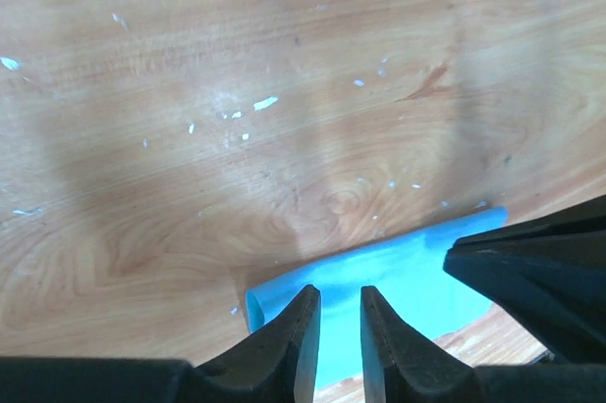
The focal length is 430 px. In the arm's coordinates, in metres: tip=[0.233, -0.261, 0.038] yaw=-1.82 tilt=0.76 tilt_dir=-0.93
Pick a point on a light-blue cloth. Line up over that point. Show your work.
Light-blue cloth: at (396, 265)
Where the gripper would land: (302, 264)
Gap right in the picture ≈ 0.046 m
Gap up in the picture ≈ -0.008 m
Picture right, in the arm's axes = (cos(yaw), sin(yaw)) = (cos(-1.82), sin(-1.82)) = (-0.247, -0.969)
Picture up, in the arm's axes = (-sin(yaw), cos(yaw)) = (0.969, -0.247)
Move = gap right · picture right + gap up · picture up = 0.046 · (-0.247, -0.969) + (-0.008) · (0.969, -0.247) = (-0.019, -0.043) m
New position = tip + move = (0.233, -0.261) + (-0.019, -0.043) = (0.214, -0.304) m
Distance to move = √((-0.019)² + (-0.043)²) = 0.047 m
Lined up before moving (within 0.02 m)? 0.047 ≥ 0.02, so no
